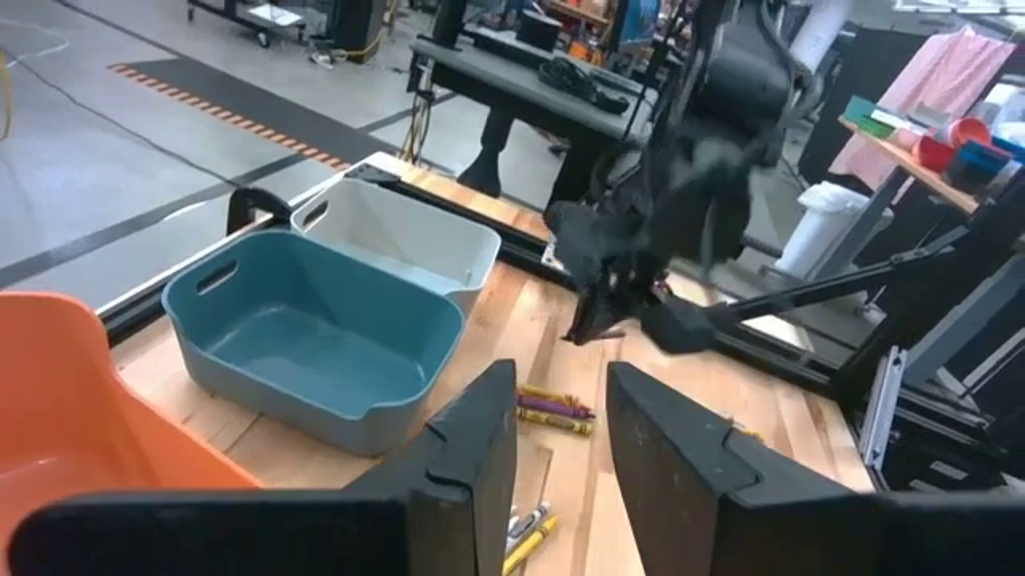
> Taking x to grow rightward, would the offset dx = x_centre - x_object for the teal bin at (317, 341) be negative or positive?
positive
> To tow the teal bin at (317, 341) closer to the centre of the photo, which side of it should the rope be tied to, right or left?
right
